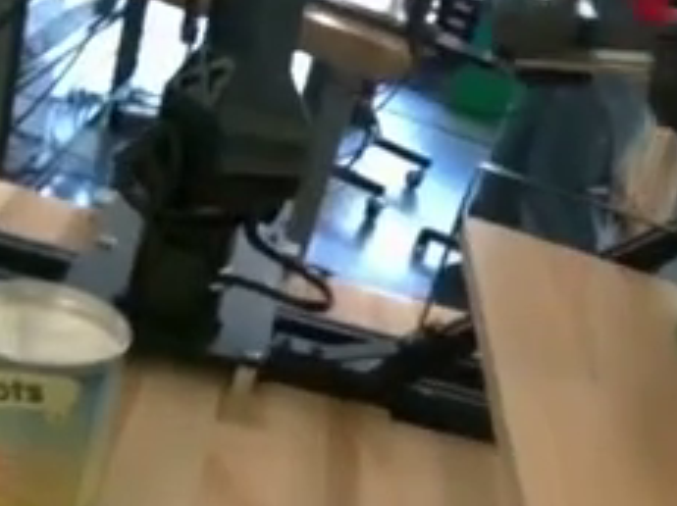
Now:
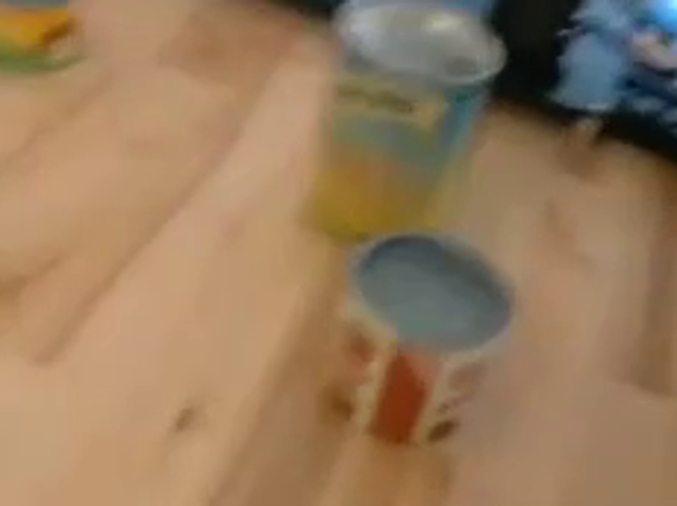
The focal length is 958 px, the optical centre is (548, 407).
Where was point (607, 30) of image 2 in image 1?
[258, 281]
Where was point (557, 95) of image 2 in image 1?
[214, 346]
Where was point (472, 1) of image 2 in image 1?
[101, 278]
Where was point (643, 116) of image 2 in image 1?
[300, 356]
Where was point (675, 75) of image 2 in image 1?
[334, 311]
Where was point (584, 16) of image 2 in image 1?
[232, 270]
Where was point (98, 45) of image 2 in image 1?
out of view
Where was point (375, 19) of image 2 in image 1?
out of view
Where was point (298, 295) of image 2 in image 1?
out of view
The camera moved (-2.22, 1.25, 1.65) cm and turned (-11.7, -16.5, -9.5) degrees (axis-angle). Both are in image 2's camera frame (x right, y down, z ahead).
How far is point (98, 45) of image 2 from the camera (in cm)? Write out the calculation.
Match in image 1: out of view, so can't triangulate
Depth ≈ 48.5 cm
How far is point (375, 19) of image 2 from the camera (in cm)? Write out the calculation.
Match in image 1: out of view, so can't triangulate
Depth ≈ 39.8 cm
